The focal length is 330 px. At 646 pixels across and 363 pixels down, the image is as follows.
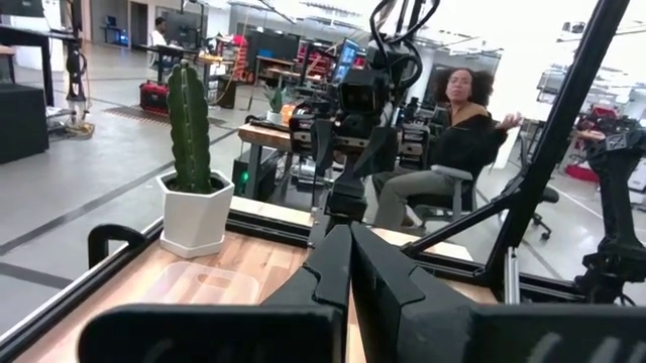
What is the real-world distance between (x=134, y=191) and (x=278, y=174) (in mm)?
1212

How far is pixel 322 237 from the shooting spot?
768mm

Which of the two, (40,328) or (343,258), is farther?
(40,328)

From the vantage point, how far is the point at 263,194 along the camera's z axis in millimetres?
2387

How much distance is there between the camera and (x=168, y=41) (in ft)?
15.782

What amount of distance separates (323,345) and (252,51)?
539.4 centimetres

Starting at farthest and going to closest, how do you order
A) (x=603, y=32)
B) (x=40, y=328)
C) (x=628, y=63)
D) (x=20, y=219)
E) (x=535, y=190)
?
1. (x=628, y=63)
2. (x=20, y=219)
3. (x=535, y=190)
4. (x=603, y=32)
5. (x=40, y=328)

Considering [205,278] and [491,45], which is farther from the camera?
[491,45]

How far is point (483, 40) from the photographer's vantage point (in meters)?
4.627

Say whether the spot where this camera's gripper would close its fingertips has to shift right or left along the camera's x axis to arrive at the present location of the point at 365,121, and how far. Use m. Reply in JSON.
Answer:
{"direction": "right", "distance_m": 0.045}

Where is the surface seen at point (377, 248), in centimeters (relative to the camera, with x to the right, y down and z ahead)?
(1.4, 1.7, 8.5)

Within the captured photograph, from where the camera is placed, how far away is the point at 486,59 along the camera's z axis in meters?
4.711

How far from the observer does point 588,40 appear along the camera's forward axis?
0.569m

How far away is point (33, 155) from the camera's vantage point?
2.997 meters

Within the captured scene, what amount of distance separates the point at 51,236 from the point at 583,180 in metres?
6.900

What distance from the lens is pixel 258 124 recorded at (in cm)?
196.9

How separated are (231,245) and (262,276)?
0.123 meters

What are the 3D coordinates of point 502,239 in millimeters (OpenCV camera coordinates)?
(389, 122, 713)

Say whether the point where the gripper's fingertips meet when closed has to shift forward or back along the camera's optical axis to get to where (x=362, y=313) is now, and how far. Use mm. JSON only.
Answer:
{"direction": "back", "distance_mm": 22}

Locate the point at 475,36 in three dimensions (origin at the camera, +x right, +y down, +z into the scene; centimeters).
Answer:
(214.9, -209.7, 461.5)

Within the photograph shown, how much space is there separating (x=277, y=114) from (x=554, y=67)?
4.539 m

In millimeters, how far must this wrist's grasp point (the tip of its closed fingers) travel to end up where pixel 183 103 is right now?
548

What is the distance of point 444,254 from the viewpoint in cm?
82.9

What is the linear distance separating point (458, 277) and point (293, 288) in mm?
781

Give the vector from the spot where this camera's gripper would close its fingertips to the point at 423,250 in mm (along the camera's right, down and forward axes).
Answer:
(234, 147, 701)

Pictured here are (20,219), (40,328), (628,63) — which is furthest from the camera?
(628,63)
